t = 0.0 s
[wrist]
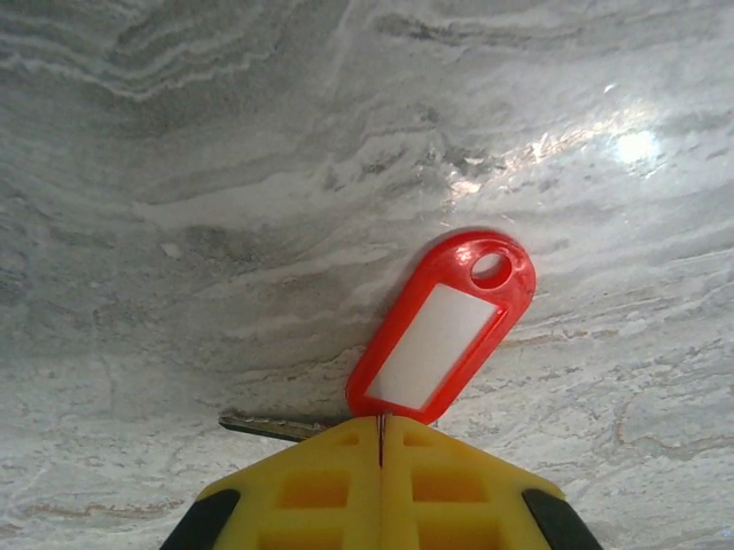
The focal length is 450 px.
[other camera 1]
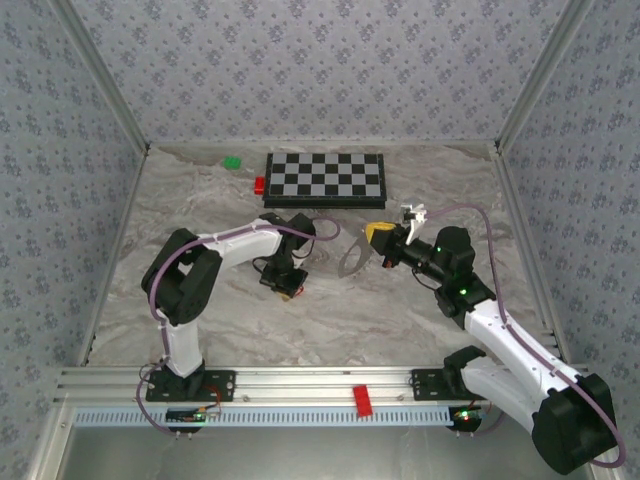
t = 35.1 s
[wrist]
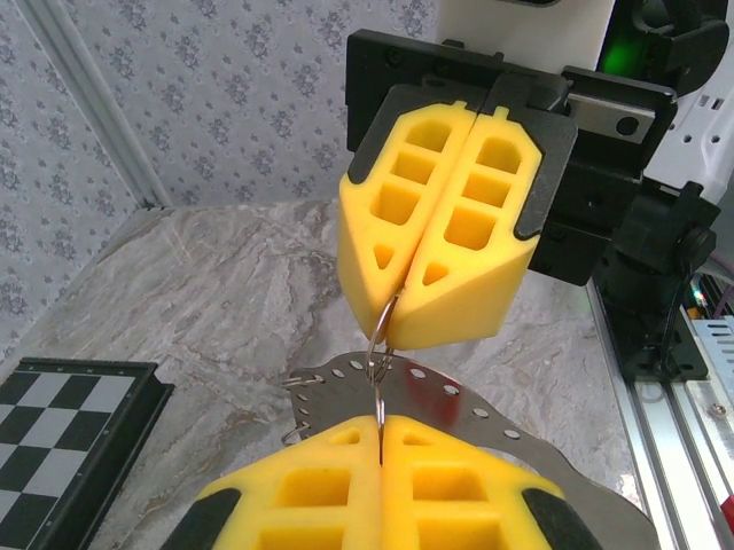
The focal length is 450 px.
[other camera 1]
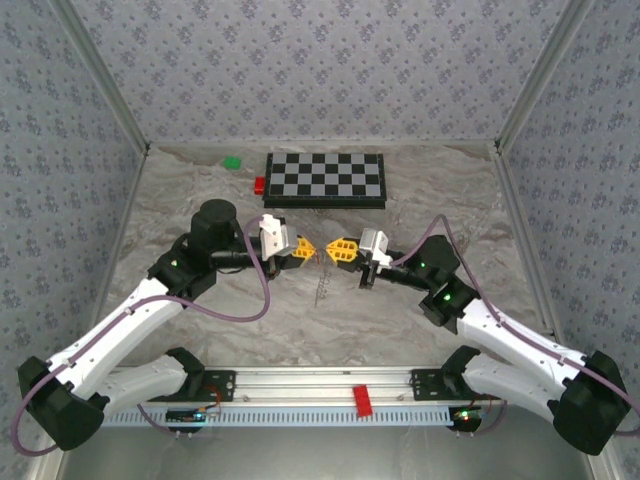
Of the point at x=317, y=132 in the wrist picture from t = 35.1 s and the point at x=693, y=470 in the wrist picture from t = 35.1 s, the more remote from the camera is the point at x=317, y=132 in the wrist picture from t = 35.1 s.
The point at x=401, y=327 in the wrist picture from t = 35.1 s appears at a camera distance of 0.099 m.
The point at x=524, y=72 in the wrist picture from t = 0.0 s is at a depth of 0.061 m.
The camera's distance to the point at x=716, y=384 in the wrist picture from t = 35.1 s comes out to 0.396 m.
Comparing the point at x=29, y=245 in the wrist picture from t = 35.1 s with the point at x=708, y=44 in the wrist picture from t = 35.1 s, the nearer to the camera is the point at x=708, y=44 in the wrist picture from t = 35.1 s.
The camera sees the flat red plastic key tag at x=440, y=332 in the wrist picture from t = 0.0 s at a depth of 0.086 m.
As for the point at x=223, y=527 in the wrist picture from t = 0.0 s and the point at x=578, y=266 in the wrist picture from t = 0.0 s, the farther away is the point at x=578, y=266 in the wrist picture from t = 0.0 s.
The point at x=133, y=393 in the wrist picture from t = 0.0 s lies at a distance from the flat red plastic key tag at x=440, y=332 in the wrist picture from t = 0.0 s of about 0.061 m.
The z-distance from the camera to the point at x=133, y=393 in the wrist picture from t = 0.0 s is 0.087 m.
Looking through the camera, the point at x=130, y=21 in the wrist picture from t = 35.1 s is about 0.665 m away.
